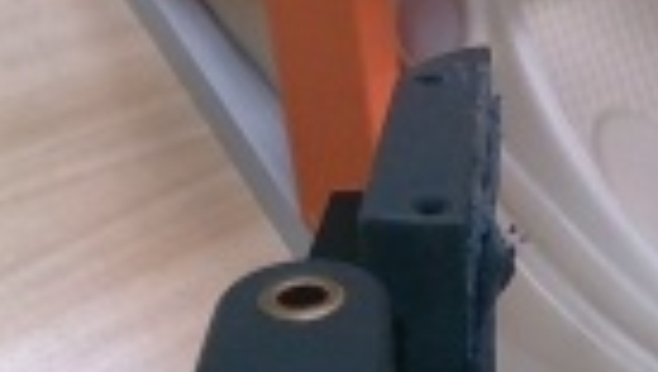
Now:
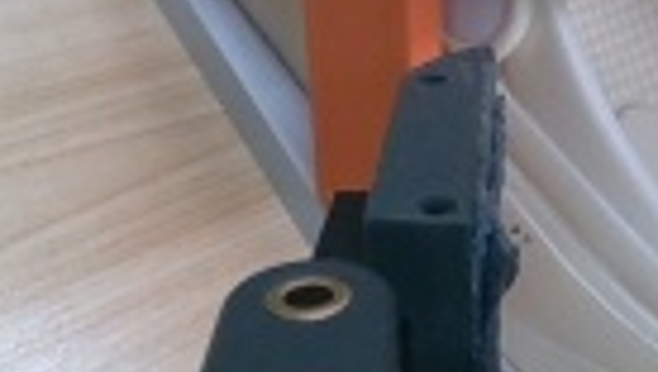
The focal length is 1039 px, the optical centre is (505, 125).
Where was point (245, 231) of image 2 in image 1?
[231, 253]
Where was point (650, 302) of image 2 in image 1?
[618, 320]
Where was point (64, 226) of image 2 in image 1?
[56, 257]
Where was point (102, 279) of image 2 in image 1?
[93, 306]
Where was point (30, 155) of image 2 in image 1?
[23, 188]
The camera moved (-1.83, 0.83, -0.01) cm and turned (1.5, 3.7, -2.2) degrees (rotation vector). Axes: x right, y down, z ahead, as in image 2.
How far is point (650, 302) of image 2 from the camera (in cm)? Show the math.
In image 1: (618, 320)
Lens distortion: small
Without the rotation = (618, 320) rotated by (-1.5, -3.7, 2.2) degrees = (543, 350)
Parallax in x = 543 − 650 = -107 px
Pixels from centre = 543 − 505 = 38 px
Depth = (focal length × move right − pixels from centre × move ahead) / parallax = (1039 × (-1.83) − 38 × (-0.01)) / (-107) = (-1901.37 − (-0.38)) / (-107) = -1900.99 / (-107) = 17.8 cm
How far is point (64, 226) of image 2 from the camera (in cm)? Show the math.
In image 1: (56, 257)
Lens distortion: small
Without the rotation = (56, 257) rotated by (-1.5, -3.7, 2.2) degrees = (-33, 270)
Parallax in x = -33 − 64 = -97 px
Pixels from centre = -33 − 505 = -538 px
Depth = (focal length × move right − pixels from centre × move ahead) / parallax = (1039 × (-1.83) − (-538) × (-0.01)) / (-97) = (-1901.37 − 5.38) / (-97) = -1906.75 / (-97) = 19.7 cm
